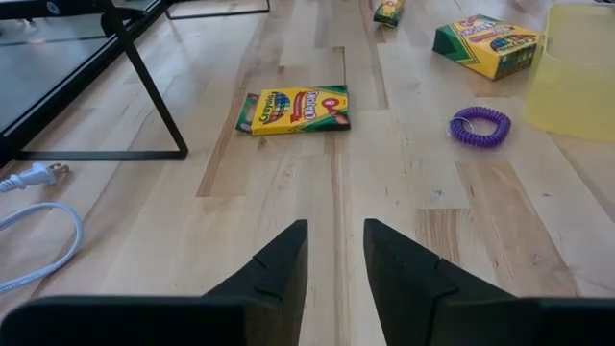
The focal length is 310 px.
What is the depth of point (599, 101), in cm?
23.7
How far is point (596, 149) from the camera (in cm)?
25.3
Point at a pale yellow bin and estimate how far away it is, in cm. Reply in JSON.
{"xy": [571, 92], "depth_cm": 24.2}
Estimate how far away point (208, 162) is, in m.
0.29
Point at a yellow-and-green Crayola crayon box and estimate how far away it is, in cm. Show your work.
Position in the image: (295, 110)
Endpoints: (240, 113), (347, 107)
Apparent size = √((347 - 240)² + (113 - 107)²) = 107 px
True size ≈ 11.3 cm
Depth = focal length · true size / apparent size = 310 · 11.3 / 107 = 32.7 cm
